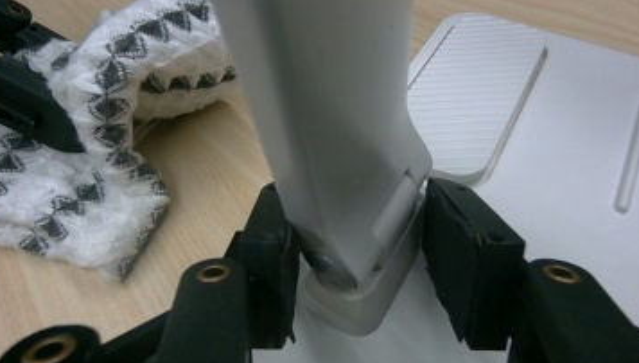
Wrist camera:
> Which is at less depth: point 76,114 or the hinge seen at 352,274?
hinge seen at 352,274
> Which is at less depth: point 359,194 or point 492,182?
point 359,194
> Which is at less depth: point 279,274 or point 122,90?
point 279,274
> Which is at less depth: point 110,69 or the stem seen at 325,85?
stem seen at 325,85
